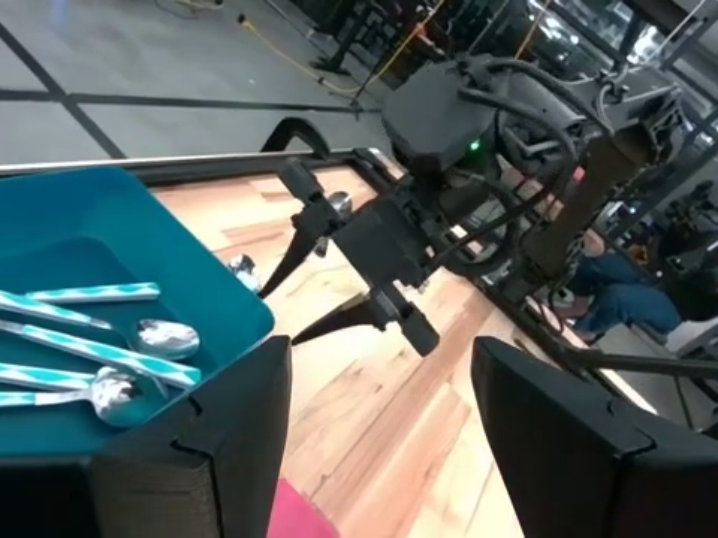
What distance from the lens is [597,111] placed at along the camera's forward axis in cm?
40.0

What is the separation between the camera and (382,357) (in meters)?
0.531

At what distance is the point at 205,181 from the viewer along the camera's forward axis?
1.850 ft

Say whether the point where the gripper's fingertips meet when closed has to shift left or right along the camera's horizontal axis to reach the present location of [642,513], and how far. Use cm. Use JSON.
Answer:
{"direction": "right", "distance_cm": 2.7}

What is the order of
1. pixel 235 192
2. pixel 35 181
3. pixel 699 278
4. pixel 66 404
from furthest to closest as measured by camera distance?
pixel 699 278 > pixel 235 192 > pixel 35 181 > pixel 66 404

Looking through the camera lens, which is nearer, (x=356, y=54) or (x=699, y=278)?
(x=699, y=278)

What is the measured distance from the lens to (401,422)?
0.474 metres

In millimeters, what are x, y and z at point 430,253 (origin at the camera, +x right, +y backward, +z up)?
(49, -341, 11)

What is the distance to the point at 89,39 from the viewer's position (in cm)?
247.6

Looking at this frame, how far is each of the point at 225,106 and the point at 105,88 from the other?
0.771m

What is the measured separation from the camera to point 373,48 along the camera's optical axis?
5.088 m

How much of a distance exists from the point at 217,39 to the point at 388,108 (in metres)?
3.905

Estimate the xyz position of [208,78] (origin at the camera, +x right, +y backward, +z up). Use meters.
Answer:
(-0.956, -3.039, 1.210)

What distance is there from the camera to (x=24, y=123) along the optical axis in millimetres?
1723

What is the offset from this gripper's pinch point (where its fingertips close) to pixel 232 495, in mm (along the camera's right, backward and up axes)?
(-22, 46, -10)

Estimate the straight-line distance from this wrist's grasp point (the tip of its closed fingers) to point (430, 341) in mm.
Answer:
260

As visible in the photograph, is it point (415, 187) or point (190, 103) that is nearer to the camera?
point (415, 187)

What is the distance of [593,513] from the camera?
2.58 inches

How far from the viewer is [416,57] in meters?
4.927

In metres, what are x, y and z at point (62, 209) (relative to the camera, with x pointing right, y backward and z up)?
(-0.227, -0.359, 0.045)

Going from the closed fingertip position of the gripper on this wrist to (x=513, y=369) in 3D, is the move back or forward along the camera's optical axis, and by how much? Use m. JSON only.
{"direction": "back", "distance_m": 0.023}

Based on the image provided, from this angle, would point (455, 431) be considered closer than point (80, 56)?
Yes

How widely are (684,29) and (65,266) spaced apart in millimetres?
5047

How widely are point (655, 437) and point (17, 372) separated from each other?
32.4cm

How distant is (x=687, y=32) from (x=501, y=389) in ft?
16.803

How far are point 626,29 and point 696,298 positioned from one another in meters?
3.110

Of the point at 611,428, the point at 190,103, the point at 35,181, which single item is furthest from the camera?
the point at 190,103
